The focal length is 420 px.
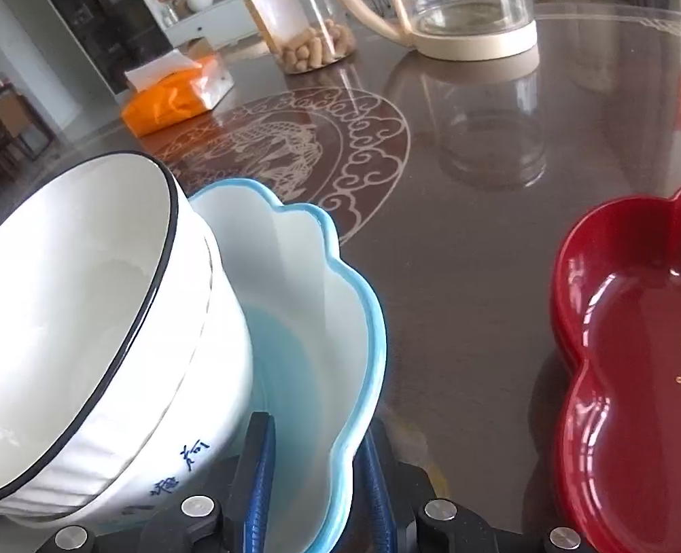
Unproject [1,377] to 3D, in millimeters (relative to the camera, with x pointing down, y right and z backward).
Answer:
(32, -118, -107)

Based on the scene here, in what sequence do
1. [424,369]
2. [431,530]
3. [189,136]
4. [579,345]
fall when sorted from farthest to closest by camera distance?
[189,136] → [424,369] → [579,345] → [431,530]

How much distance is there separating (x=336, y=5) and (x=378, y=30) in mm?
70

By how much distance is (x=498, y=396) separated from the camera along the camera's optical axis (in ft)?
0.547

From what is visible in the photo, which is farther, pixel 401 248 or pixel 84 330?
pixel 401 248

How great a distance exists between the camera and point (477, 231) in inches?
9.05

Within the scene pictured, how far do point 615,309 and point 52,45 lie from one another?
16.413 ft

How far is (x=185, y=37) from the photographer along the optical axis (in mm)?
2646

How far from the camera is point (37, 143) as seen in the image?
11.308 ft

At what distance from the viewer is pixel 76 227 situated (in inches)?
5.08

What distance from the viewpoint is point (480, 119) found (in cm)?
30.2

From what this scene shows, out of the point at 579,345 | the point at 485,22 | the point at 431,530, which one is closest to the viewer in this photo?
the point at 431,530

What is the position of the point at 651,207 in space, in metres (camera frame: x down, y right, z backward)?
(-0.032, 0.130, -0.139)

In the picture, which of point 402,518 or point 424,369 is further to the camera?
point 424,369

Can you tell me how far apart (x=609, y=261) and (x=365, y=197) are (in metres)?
0.167

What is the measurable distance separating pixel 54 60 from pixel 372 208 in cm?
490.0

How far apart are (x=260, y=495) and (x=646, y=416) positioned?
5.64 inches

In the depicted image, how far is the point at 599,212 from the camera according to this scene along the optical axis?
0.467 feet

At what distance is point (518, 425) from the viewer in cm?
15.5

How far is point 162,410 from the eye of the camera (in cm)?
8.0

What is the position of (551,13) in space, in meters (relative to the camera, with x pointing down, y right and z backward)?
(-0.355, 0.285, -0.427)

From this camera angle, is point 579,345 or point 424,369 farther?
point 424,369

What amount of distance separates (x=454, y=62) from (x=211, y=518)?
1.446 ft
